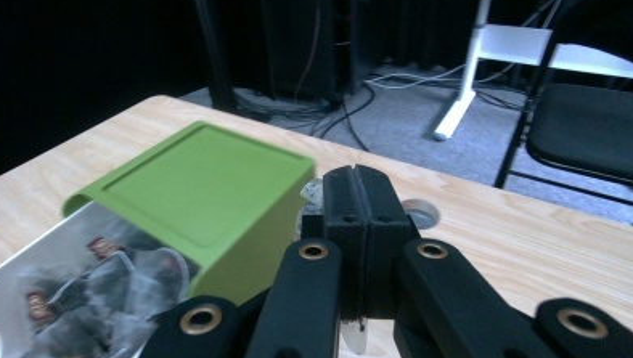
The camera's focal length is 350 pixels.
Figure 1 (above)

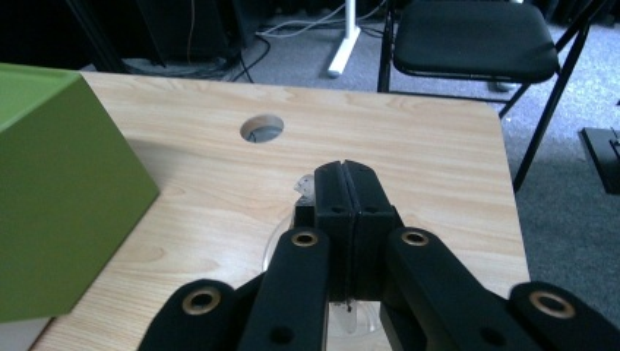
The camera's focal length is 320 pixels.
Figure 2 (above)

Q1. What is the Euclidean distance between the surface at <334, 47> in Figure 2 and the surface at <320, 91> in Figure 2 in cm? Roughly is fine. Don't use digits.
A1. One hundred forty-one centimetres

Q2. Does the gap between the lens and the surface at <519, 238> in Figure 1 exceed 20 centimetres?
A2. Yes

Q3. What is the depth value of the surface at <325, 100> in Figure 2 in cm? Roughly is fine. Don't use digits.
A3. Thirty-eight centimetres

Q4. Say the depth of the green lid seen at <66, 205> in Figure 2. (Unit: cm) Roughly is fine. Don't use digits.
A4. Twenty-two centimetres

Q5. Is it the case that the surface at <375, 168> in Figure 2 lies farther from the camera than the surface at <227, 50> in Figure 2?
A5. No

